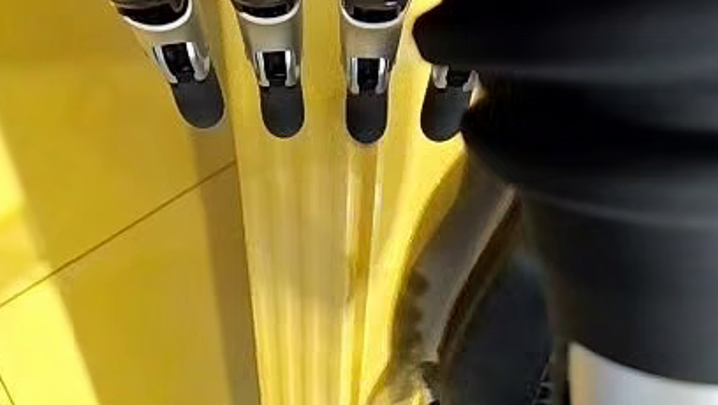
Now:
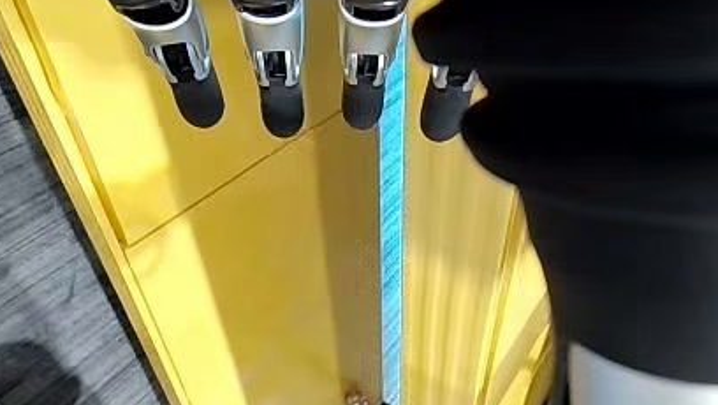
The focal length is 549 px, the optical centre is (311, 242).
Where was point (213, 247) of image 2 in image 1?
[85, 312]
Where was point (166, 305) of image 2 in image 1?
[26, 379]
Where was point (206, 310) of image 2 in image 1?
[77, 383]
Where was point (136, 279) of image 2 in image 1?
out of view
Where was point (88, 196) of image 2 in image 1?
out of view
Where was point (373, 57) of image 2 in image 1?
on the gripper
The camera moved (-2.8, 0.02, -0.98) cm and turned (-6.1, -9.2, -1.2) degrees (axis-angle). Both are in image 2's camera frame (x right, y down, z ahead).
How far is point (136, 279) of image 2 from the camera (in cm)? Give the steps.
Same point in image 1: out of view, so can't triangulate
Depth ≈ 50.4 cm
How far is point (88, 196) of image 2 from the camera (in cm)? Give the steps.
Same point in image 1: out of view, so can't triangulate
Depth ≈ 44.7 cm
